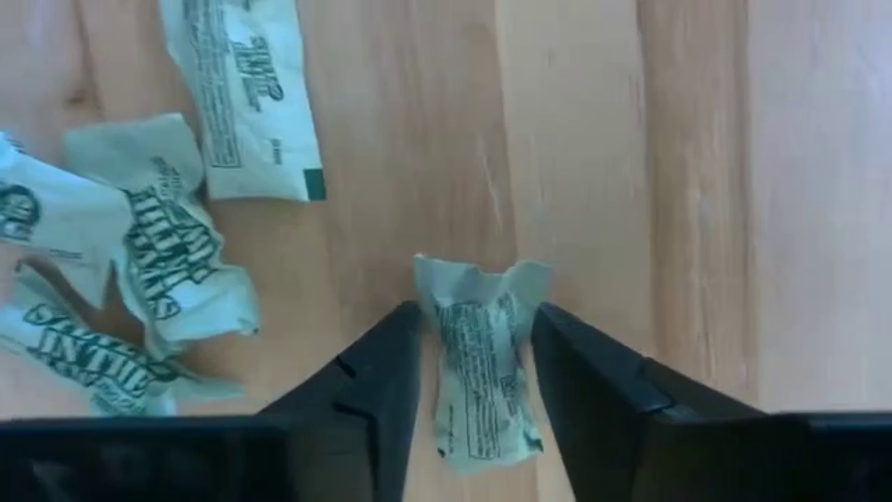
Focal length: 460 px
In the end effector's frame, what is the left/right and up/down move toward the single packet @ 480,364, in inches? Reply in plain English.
Go 0.1 inches left and 0.3 inches down.
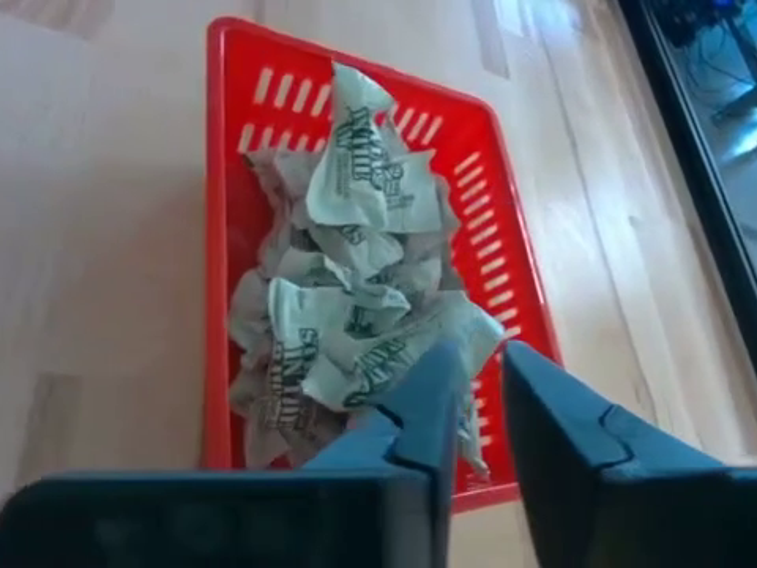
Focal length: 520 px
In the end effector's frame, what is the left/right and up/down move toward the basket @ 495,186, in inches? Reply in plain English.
Go 0.4 inches right and 0.8 inches up.
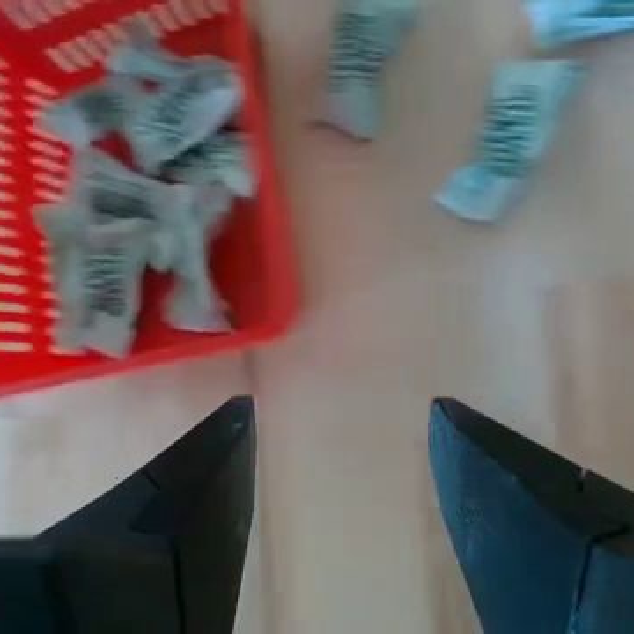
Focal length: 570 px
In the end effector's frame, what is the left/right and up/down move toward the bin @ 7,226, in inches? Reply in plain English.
Go 4.4 inches left and 0.7 inches up.
